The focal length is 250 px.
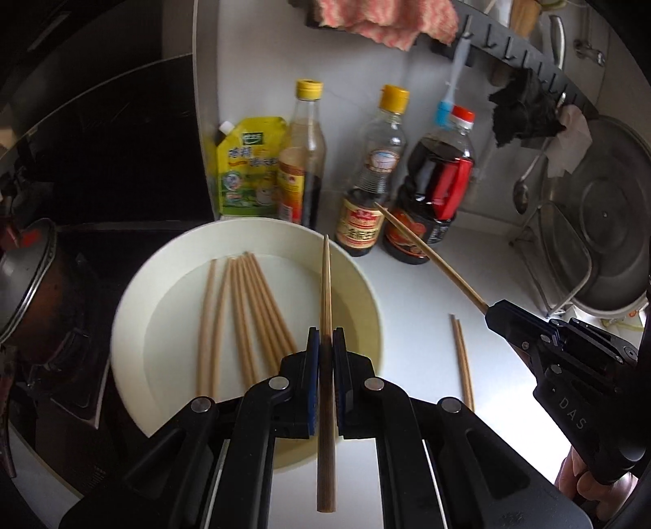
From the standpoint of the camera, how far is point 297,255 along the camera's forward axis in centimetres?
33.9

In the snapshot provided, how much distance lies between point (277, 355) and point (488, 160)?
0.488m

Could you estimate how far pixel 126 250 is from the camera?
0.354 m

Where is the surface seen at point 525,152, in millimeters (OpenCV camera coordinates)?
(411, -246, 347)

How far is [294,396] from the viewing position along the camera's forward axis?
7.5cm

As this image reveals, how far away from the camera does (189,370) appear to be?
0.233 m

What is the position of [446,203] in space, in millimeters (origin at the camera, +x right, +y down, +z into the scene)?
(167, -95, 309)

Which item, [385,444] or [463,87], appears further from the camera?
[463,87]

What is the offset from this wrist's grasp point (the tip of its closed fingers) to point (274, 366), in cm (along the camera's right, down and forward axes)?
(-5.5, 6.7, 11.9)

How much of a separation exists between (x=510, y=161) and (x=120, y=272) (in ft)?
2.525

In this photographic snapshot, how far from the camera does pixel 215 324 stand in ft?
0.895

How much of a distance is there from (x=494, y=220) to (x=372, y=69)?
0.427m

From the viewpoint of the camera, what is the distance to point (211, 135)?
31.8 cm

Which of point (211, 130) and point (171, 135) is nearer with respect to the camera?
point (171, 135)

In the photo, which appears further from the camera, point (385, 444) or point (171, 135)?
point (171, 135)

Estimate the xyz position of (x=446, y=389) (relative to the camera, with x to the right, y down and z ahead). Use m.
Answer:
(0.160, 0.156, 0.278)

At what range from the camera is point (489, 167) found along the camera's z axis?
0.391 m

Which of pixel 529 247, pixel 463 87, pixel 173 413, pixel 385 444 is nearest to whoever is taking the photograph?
pixel 385 444

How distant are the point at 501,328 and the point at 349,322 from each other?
0.192m

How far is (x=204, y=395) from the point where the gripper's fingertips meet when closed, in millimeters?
183

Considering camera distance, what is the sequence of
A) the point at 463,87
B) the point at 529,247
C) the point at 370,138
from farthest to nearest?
the point at 529,247 → the point at 463,87 → the point at 370,138

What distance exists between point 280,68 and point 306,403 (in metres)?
0.410

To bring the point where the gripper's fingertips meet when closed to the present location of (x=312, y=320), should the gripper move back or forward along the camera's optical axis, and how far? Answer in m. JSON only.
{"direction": "forward", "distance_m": 0.166}

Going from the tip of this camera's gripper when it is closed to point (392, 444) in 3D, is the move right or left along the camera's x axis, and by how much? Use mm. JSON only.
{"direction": "right", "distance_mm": 17}

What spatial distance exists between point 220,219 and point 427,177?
35.4cm

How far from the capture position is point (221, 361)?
24.7 centimetres

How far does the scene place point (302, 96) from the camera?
0.777 ft
